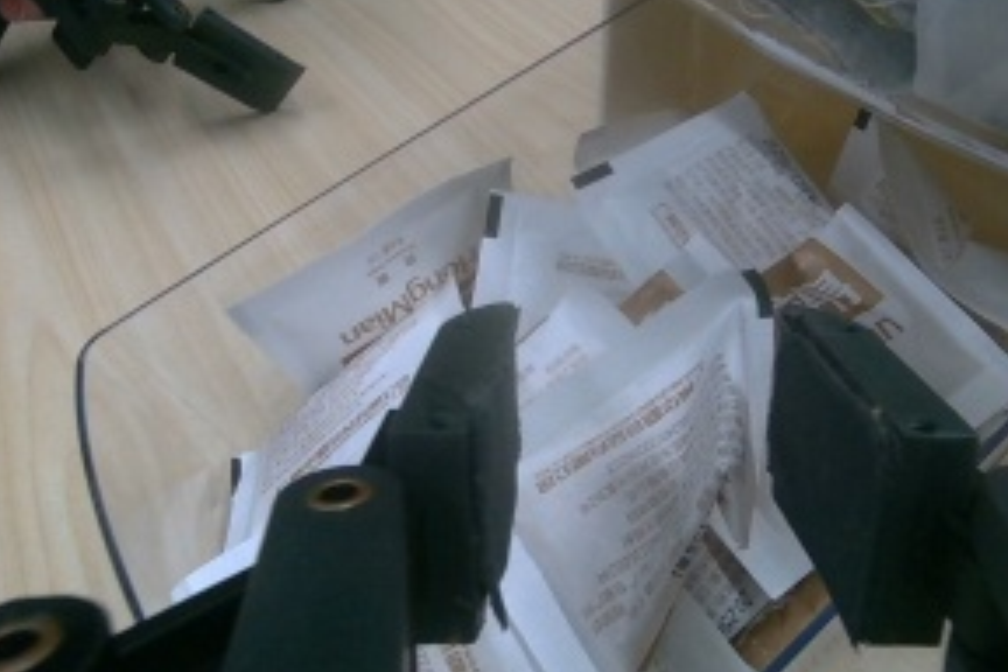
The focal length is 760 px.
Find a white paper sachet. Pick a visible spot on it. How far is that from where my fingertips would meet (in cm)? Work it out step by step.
Where the fingertips would meet: pixel (636, 355), depth ≈ 11.2 cm
White paper sachet: pixel (327, 309), depth ≈ 16.6 cm
Forward = object depth - fingertip depth = 16.6 - 11.2 = 5.4 cm
Right of the fingertips ≈ -6.3 cm
Down from the fingertips ≈ -0.7 cm
Distance = √(forward² + right² + down²) = √(5.4² + (-6.3)² + (-0.7)²) = 8.3 cm
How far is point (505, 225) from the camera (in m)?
0.169
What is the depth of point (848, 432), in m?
0.077
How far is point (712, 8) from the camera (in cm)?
13.3
